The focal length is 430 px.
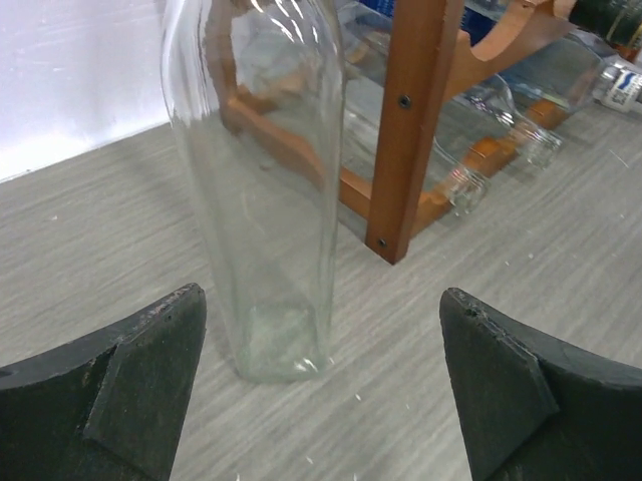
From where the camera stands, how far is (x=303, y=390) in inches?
9.72

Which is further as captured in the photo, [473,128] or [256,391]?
[473,128]

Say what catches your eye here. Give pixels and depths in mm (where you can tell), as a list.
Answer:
- wine rack [409, 120]: 232 mm
- clear wine bottle [257, 191]

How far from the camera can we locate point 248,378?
25.0 cm

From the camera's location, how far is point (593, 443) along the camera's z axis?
0.207 feet

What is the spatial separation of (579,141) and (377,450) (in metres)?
0.368

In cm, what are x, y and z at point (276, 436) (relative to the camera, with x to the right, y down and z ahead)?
(-2.3, 10.4, 22.8)

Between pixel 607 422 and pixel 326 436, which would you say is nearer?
pixel 607 422

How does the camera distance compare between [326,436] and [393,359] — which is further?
[393,359]

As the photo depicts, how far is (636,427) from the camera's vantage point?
0.177ft

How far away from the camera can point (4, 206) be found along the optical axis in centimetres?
34.9

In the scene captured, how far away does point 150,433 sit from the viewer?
10.5 centimetres

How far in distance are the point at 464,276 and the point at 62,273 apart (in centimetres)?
28.2

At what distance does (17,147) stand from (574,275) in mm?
469

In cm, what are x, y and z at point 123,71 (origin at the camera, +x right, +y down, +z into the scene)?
(-18.3, -15.7, 40.4)

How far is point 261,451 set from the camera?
223 mm

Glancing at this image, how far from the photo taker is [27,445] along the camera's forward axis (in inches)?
2.50

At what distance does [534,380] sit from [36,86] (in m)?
0.429
